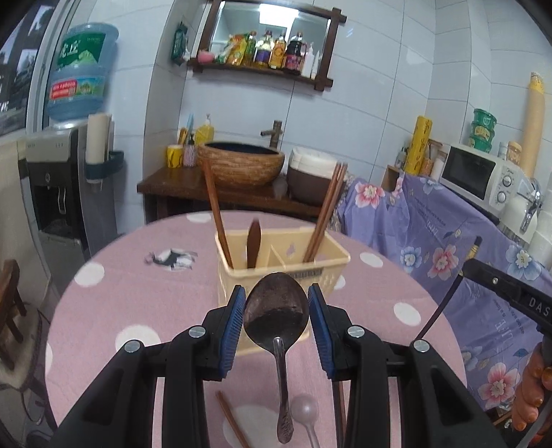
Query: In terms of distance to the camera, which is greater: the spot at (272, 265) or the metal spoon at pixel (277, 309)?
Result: The spot at (272, 265).
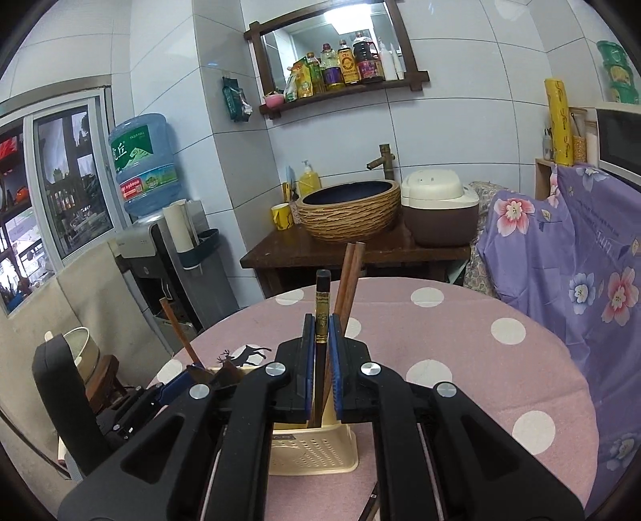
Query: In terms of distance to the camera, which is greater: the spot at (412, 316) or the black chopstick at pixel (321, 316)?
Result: The spot at (412, 316).
